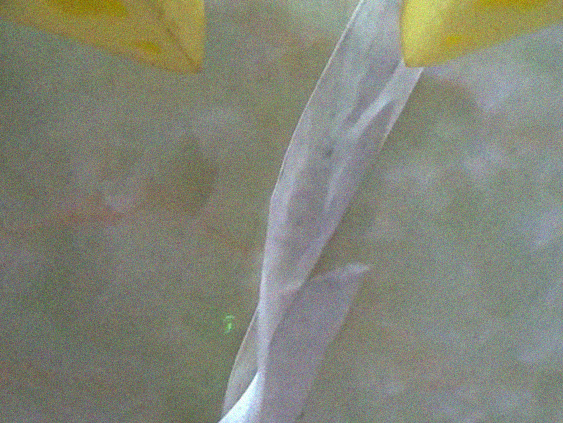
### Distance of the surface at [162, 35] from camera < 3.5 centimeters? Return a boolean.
false

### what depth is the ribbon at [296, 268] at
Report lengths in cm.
13.9 centimeters

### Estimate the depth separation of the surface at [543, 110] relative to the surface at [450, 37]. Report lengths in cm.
6.8 centimeters

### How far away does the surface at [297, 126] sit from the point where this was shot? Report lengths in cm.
13.5 centimeters

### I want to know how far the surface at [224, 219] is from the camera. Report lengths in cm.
13.5 centimeters

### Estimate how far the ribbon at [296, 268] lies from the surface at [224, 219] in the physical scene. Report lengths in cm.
2.4 centimeters

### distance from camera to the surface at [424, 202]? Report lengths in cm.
14.3 centimeters

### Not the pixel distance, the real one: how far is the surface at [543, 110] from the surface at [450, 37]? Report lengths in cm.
8.6 centimeters

